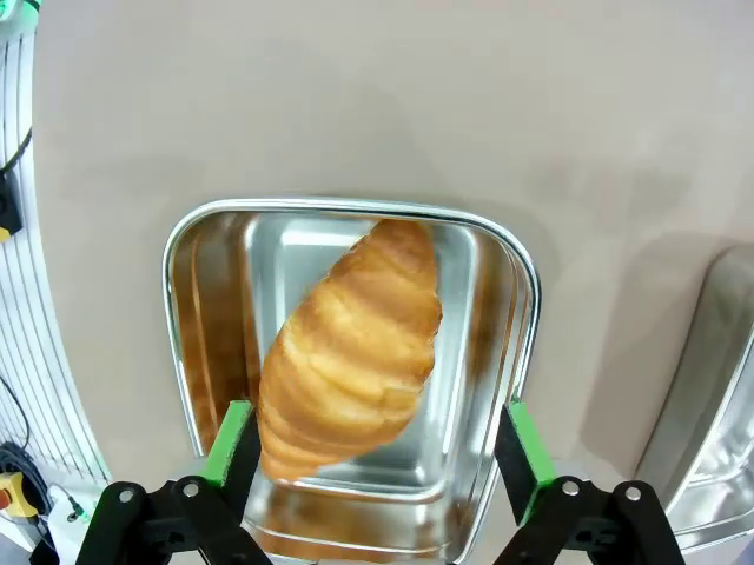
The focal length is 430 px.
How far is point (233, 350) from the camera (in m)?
0.197
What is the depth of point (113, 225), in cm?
19.4
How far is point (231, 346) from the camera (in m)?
0.194
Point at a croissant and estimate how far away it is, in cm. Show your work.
Location: (350, 352)
Endpoints: (282, 326), (425, 382)
Size in the image = √((425 - 282)² + (382 - 326)²) = 154 px
True size ≈ 6.0 cm
Distance = focal length · true size / size in the image = 430 · 6.0 / 154 = 16.8 cm
